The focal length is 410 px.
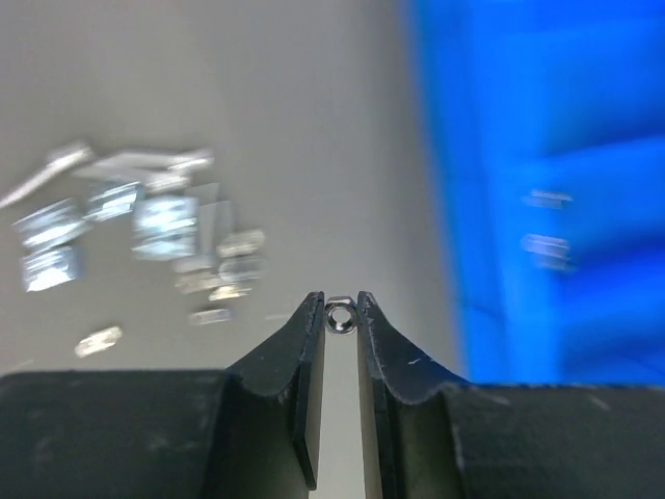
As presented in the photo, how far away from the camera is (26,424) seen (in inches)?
1.25

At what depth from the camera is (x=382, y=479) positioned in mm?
68

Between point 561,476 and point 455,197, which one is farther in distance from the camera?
point 455,197

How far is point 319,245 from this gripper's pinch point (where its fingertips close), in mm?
108

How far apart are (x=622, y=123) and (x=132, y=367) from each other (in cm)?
36.3

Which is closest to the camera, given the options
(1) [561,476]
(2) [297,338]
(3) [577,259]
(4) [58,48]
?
(1) [561,476]

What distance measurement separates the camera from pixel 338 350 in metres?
0.27

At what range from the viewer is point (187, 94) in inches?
8.90

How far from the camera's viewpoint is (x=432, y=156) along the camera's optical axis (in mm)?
253

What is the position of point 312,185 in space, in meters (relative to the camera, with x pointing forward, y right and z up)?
(0.248, -0.016, 0.039)

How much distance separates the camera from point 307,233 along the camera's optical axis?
0.25m

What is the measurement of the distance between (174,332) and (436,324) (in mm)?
170

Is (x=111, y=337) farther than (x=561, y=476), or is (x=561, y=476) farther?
(x=111, y=337)

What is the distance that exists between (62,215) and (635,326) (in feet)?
1.31

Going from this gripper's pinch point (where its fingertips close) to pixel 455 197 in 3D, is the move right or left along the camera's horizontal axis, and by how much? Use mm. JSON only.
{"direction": "right", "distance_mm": 66}

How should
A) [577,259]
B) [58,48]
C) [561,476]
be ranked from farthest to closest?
1. [577,259]
2. [58,48]
3. [561,476]

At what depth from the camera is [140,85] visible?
0.724ft

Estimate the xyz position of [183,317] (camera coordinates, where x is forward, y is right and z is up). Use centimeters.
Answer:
(24.3, -9.3, -4.0)

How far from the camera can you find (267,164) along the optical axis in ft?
0.79

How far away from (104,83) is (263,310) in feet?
0.51

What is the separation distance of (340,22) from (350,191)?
99 millimetres

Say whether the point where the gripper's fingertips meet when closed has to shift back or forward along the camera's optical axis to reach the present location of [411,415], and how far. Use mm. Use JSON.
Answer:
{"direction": "back", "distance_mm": 106}

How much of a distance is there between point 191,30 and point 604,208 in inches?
11.61

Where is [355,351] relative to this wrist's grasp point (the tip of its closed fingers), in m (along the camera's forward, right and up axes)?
(0.120, 0.011, -0.048)

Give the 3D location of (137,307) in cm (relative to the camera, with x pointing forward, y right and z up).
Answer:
(23.7, -11.7, -3.3)

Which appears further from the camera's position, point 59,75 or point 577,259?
point 577,259

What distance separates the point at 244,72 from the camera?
23.1cm
